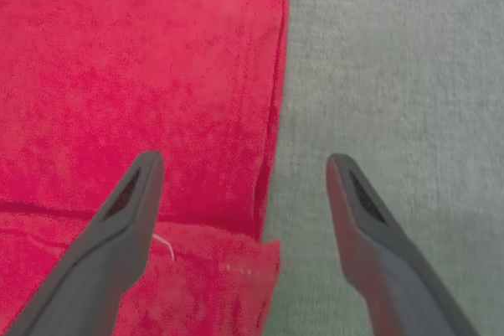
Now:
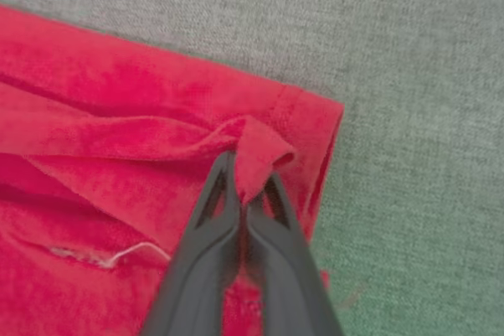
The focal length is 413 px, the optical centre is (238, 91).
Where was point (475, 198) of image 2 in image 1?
[385, 175]
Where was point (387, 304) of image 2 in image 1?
[331, 260]
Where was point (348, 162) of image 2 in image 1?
[292, 159]
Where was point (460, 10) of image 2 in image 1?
[361, 46]
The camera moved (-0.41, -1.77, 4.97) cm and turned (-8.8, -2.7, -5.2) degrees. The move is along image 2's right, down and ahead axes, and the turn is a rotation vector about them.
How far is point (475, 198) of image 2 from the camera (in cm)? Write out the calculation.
Same point in image 1: (385, 175)
Lens distortion: small
With the camera's turn undone = (385, 175) rotated by (8.8, 2.7, 5.2) degrees = (398, 125)
Disparity in x = 398 - 475 = -77 px
Pixels from centre = 398 - 238 = 160 px
Depth = (focal length * move right - pixels from centre * move ahead) / disparity = (413 * (-0.41) - 160 * 4.97) / (-77) = (-169.33 - 795.2) / (-77) = -964.53 / (-77) = 12.5 cm
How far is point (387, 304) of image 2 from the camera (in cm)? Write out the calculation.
Same point in image 1: (331, 260)
Lens distortion: small
With the camera's turn undone = (331, 260) rotated by (8.8, 2.7, 5.2) degrees = (334, 199)
Disparity in y = 199 - 304 = -105 px
Pixels from centre = 199 - 91 = 108 px
Depth = (focal length * move down - pixels from centre * move ahead) / disparity = (413 * (-1.77) - 108 * 4.97) / (-105) = (-731.01 - 536.76) / (-105) = -1267.77 / (-105) = 12.1 cm
